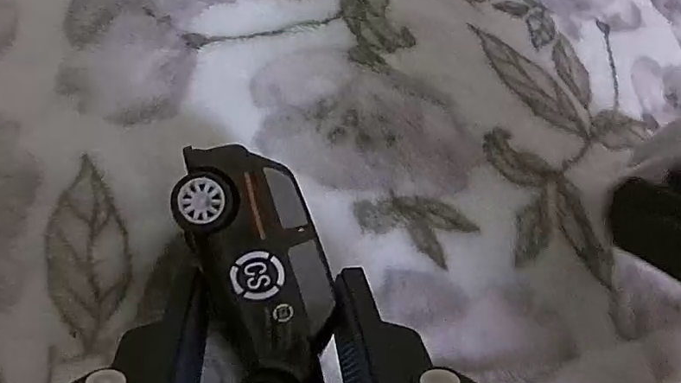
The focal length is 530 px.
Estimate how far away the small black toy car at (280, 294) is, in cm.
11.1
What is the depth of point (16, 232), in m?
0.134
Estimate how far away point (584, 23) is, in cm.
21.1
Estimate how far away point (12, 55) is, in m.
0.164
